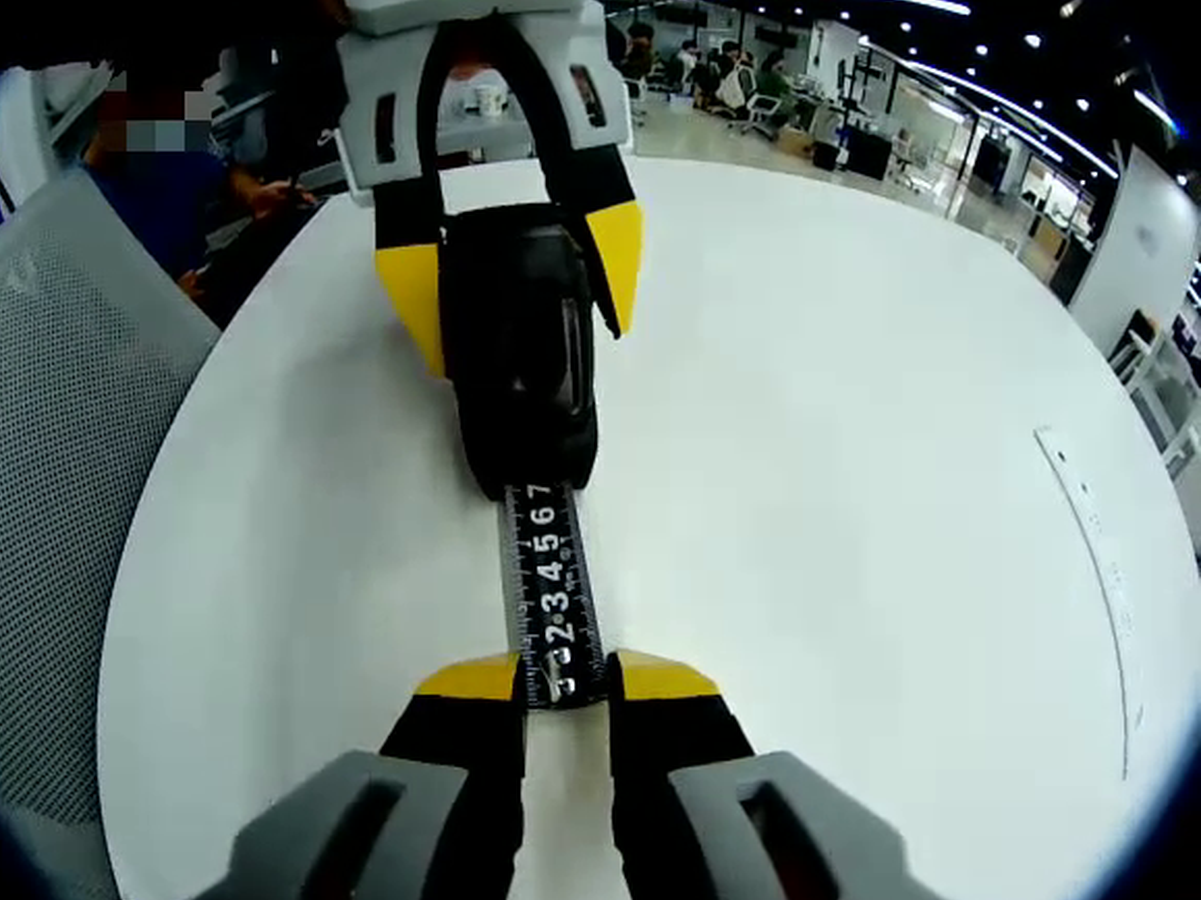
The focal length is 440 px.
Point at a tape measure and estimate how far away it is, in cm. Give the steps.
Position in the image: (548, 583)
Edge pixels: (513, 602), (589, 589)
Span in the image = √((589 - 513)² + (602 - 589)²) = 77 px
Actual span ≈ 2.2 cm
Depth = focal length × actual span / span in the image = 440 × 2.2 / 77 = 12.6 cm
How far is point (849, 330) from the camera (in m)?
0.223
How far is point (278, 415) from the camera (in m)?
0.191
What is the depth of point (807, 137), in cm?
296.2
